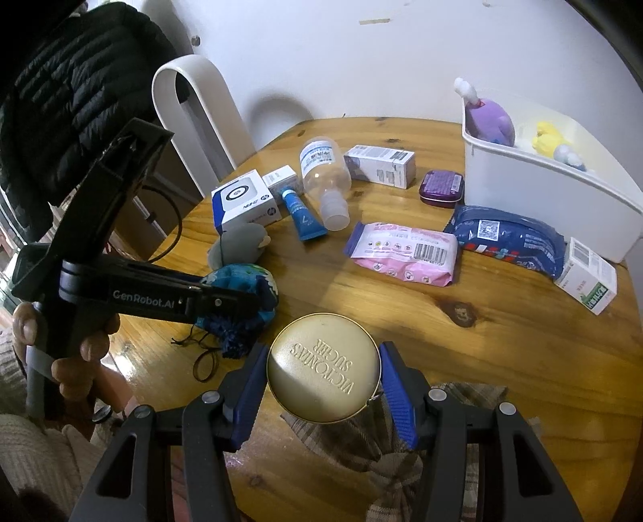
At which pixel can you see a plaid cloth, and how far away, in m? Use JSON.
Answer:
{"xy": [373, 450], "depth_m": 0.110}

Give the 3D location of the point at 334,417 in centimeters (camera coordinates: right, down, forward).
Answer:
(0.4, 5.7, 9.2)

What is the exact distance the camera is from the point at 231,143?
42.9 centimetres

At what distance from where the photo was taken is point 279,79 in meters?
0.497

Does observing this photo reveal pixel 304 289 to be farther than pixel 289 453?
Yes

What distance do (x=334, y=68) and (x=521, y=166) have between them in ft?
1.676

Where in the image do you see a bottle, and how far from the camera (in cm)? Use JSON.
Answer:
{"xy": [325, 177], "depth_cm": 24.8}

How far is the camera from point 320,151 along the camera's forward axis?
25.3 centimetres

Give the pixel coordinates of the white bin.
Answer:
(538,209)

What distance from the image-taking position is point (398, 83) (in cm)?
39.7

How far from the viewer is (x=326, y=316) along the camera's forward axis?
112 millimetres

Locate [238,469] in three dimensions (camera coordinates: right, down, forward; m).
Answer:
(-0.061, 0.136, 0.132)

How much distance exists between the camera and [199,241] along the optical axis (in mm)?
317

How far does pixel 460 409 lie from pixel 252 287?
6.06 inches

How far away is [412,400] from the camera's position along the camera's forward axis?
2.73 inches

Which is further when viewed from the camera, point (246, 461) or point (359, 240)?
point (359, 240)

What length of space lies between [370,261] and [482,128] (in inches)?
11.13

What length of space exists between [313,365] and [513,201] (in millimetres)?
210

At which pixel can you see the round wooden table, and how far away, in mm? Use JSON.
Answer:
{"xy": [502, 321], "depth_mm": 155}

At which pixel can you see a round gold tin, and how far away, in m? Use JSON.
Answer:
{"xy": [323, 368], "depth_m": 0.099}

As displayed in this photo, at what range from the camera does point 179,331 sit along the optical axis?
0.225m

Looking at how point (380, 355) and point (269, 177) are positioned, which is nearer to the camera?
point (380, 355)
